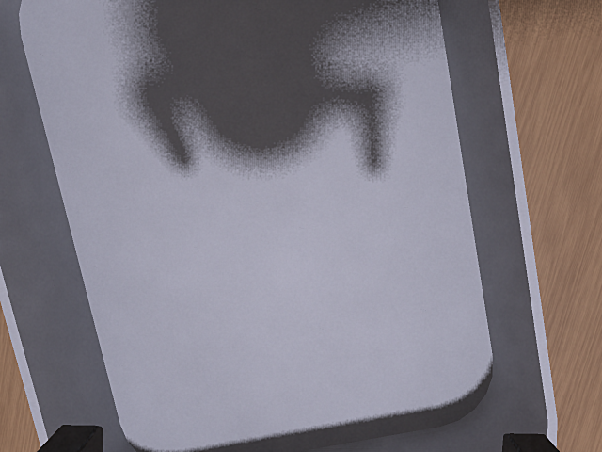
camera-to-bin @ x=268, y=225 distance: 283 millimetres
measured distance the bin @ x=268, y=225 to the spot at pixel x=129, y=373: 105 millimetres
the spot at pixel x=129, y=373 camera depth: 295 millimetres
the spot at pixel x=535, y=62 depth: 273 millimetres
